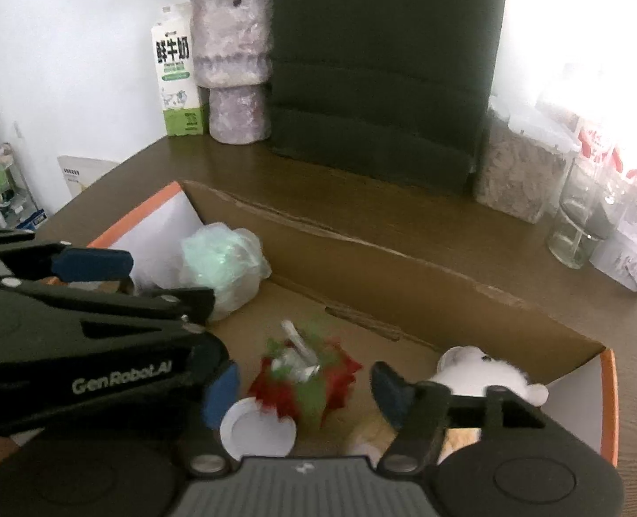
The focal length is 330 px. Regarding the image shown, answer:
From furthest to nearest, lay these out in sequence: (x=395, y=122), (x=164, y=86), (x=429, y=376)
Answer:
(x=164, y=86), (x=395, y=122), (x=429, y=376)

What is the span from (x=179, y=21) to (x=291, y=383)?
51.4 centimetres

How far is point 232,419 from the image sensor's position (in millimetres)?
162

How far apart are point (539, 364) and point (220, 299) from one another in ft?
0.723

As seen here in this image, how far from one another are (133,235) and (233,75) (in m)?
0.285

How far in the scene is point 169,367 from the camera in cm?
8.3

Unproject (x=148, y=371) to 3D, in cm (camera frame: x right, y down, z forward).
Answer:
(-4.6, 2.9, 7.6)

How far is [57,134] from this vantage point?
0.814 m

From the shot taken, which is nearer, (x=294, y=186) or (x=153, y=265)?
(x=153, y=265)

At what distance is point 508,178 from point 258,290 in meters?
0.306

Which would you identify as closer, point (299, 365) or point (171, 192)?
point (299, 365)

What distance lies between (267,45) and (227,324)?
14.17 inches

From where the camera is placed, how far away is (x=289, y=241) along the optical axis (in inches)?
8.70

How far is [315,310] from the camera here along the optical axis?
240mm

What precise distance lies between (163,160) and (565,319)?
54.3cm

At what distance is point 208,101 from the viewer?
0.474m

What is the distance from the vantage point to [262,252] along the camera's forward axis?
0.241 metres

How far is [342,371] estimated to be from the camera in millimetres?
166

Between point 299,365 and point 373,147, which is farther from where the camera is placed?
point 373,147

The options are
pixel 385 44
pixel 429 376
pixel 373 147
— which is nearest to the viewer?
pixel 429 376

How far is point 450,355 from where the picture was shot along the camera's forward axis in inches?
7.53

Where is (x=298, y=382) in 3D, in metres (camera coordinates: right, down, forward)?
(-0.010, 0.063, 0.159)

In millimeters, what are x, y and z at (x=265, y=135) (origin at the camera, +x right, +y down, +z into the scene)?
(-79, -188, 470)
